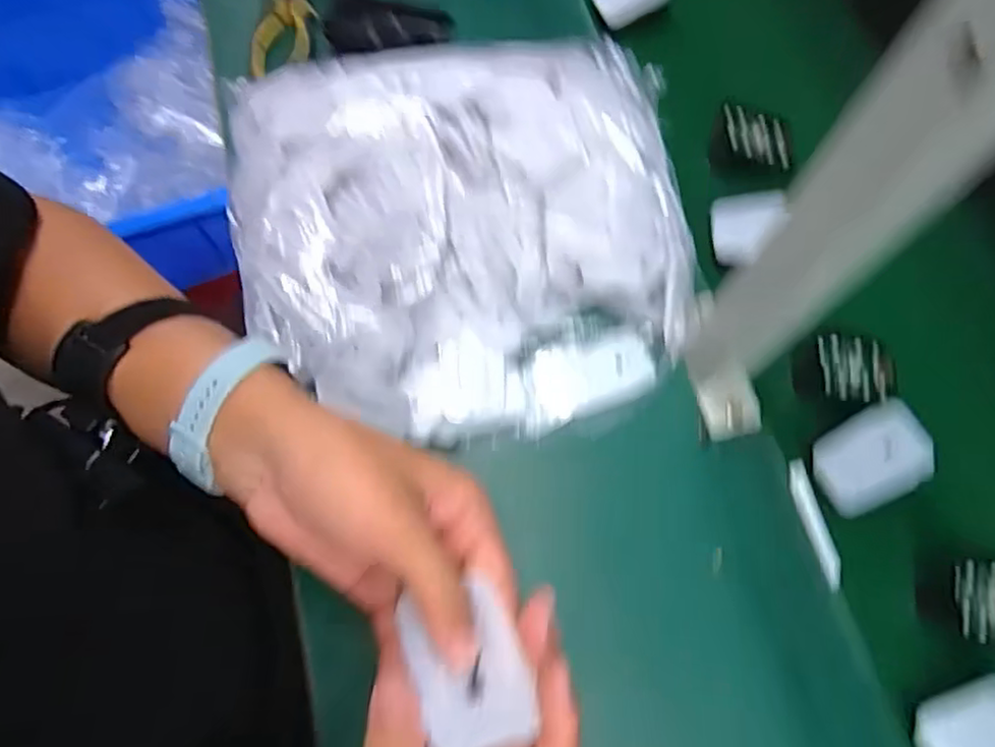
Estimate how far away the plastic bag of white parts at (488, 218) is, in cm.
48.1
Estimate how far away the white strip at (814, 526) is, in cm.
46.4
